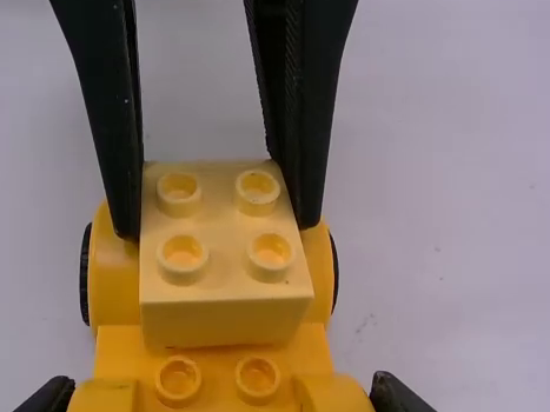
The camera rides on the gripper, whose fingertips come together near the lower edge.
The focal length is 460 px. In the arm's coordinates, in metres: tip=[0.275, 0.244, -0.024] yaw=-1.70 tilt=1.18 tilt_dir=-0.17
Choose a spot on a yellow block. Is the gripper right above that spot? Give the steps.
Yellow block: at (223, 268)
Going straight down, the gripper lands at: (221, 401)
Error right in the image ≈ -0.001 m
Error up in the image ≈ 0.017 m
Image right, in the arm's axes = (cos(yaw), sin(yaw)) = (cos(-1.70), sin(-1.70)) = (-0.129, -0.992)
Image up, in the arm's axes = (-sin(yaw), cos(yaw)) = (0.992, -0.129)
Move = error right × image right + error up × image up = -0.001 × (-0.129, -0.992) + 0.017 × (0.992, -0.129) = (0.017, -0.001) m
New position = tip + move = (0.275, 0.244) + (0.017, -0.001) = (0.292, 0.243) m
Distance to move = √(0.017² + (-0.001)²) = 0.017 m
Lined up (within 0.02 m)? 0.017 < 0.02, so yes
